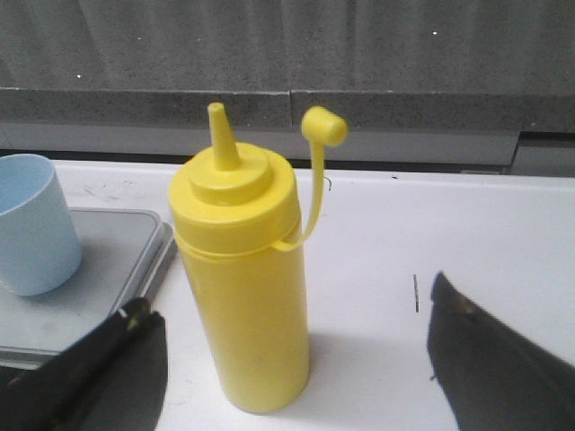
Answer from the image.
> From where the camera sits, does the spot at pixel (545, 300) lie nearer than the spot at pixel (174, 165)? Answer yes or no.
yes
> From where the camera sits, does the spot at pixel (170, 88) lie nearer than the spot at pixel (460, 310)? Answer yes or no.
no
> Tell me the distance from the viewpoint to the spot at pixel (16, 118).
around 51.3 cm
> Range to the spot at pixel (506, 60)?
around 46.5 cm
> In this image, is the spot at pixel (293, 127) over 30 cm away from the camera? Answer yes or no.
yes
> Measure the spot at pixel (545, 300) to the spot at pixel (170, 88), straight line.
around 39.3 cm
